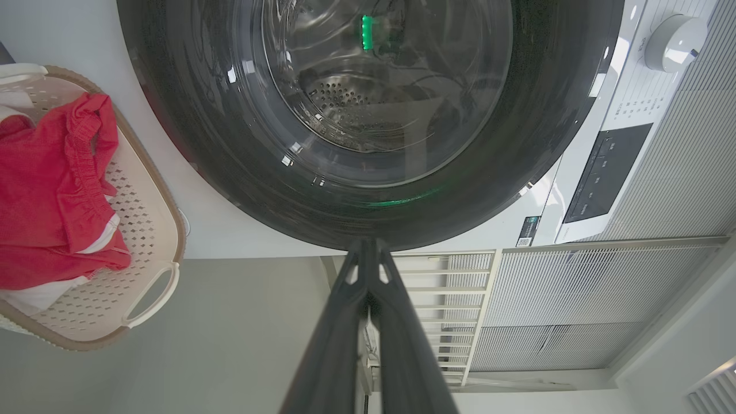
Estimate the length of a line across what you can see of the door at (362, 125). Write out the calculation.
Actual size ≈ 47.1 cm
Edges: (165, 125), (579, 125)
Apparent size = 579 − 165 = 414 px
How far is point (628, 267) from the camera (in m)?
1.754
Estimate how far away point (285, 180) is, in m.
0.397
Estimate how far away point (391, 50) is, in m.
0.331
